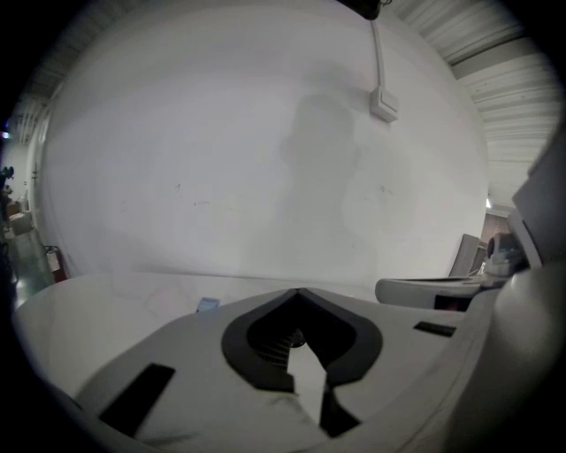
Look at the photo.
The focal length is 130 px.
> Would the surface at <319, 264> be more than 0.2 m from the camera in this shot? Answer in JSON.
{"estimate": true}
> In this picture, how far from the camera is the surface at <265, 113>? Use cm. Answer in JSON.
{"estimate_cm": 26.2}
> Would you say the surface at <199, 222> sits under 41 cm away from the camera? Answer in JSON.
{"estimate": true}
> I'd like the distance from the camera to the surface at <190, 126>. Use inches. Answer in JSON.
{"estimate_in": 9.5}
